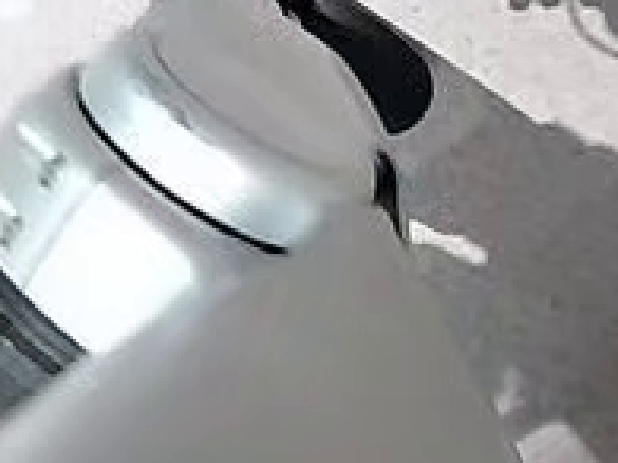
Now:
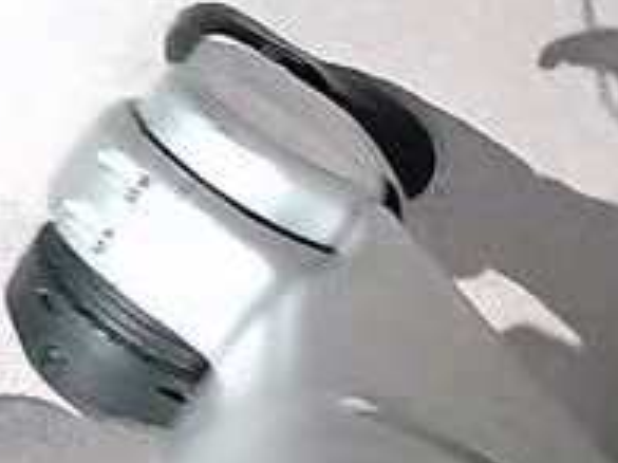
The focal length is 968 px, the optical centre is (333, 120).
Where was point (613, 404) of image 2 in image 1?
[591, 355]
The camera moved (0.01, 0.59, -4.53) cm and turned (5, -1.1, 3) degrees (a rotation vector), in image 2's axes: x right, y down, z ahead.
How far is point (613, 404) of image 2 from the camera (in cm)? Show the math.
In image 1: (591, 355)
Lens distortion: small
Without the rotation = (591, 355) rotated by (-5, 1.1, -3) degrees = (632, 433)
Disparity in y = 433 − 404 = 29 px
Pixels from centre = 433 − 120 = 313 px
Depth = (focal length × move down − pixels from centre × move ahead) / disparity = (968 × 0.59 − 313 × (-4.53)) / 29 = (571.12 − (-1417.89)) / 29 = 1989.01 / 29 = 68.6 cm
